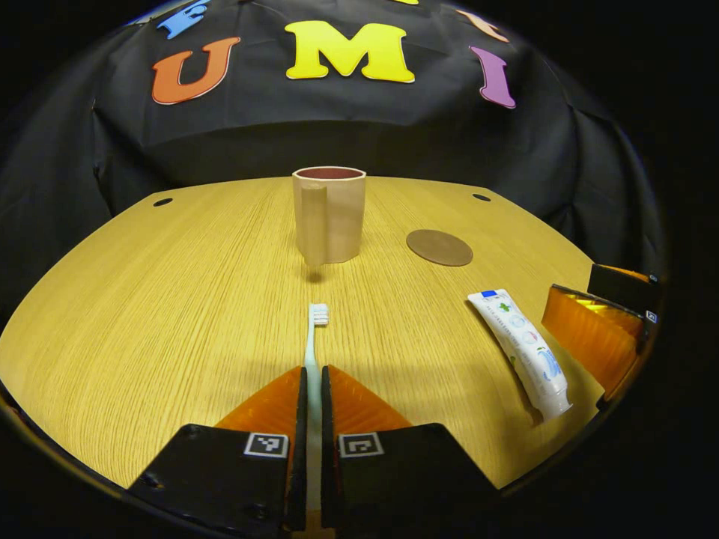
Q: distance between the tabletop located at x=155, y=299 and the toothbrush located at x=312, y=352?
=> 17.6 centimetres
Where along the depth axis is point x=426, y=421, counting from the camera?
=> 12.4 centimetres
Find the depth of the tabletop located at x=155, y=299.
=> 17.5 centimetres
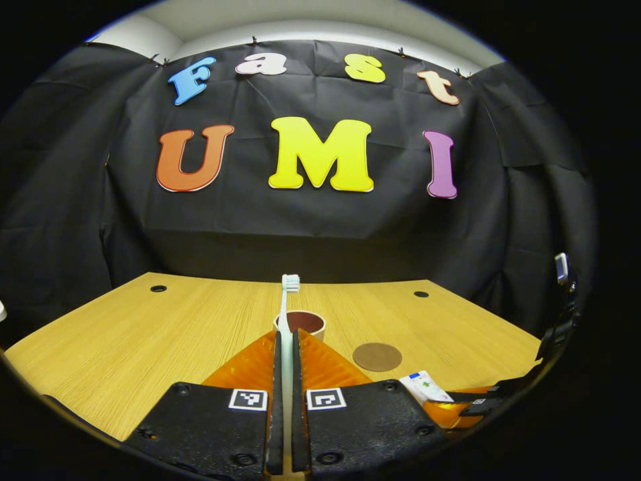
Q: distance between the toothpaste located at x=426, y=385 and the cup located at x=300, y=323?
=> 23.7 centimetres
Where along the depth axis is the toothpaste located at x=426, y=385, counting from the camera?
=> 22.2 centimetres
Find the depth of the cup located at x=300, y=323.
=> 28.7 centimetres
